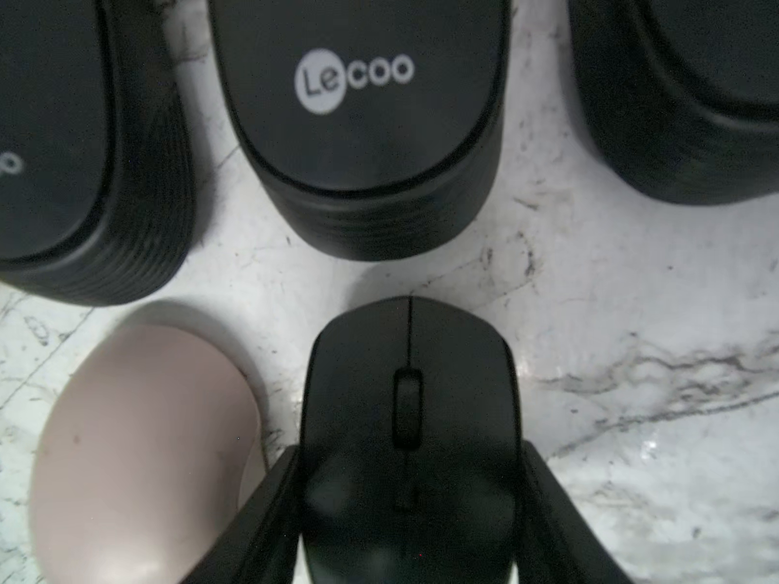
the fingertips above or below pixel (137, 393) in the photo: Below.
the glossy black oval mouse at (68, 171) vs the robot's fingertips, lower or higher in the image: Higher.
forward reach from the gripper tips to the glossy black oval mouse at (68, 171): 0.5 centimeters.
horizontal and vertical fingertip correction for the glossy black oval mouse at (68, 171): Left 6.7 centimeters and up 7.7 centimeters.
